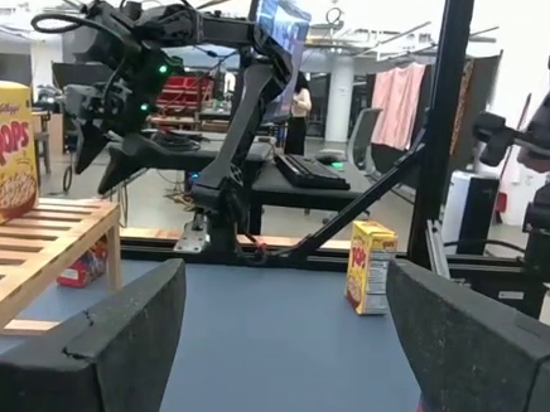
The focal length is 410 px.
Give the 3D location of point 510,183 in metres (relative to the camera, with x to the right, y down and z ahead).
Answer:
(2.270, -0.220, 4.070)

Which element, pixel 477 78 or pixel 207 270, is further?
pixel 477 78

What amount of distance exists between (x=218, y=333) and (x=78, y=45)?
397 mm

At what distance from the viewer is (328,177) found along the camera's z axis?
3.739ft

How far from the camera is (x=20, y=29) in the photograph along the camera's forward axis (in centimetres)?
468.1

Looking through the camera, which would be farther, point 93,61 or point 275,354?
point 93,61

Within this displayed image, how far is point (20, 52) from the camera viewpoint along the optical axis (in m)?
4.87

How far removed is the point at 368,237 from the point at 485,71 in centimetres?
415.2

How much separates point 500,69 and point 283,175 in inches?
147.16

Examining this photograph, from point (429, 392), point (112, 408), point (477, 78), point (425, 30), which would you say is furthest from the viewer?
point (425, 30)

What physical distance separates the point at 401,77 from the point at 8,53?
5.05 meters

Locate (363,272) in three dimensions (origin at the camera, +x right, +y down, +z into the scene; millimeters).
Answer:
(125, 94, 586)

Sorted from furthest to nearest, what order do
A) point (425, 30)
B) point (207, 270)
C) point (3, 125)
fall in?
point (425, 30)
point (207, 270)
point (3, 125)

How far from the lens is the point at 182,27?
0.56 meters

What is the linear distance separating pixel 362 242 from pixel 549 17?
4.53 meters

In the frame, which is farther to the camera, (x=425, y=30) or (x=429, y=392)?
(x=425, y=30)

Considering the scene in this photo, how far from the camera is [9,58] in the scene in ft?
15.86

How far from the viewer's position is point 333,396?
0.43 meters

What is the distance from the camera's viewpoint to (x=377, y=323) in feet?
1.90

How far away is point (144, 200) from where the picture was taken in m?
3.67

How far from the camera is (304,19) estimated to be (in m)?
1.33

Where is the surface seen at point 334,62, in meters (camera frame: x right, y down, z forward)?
(0.710, -1.721, 4.931)

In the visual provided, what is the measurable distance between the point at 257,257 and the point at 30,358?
0.68 meters
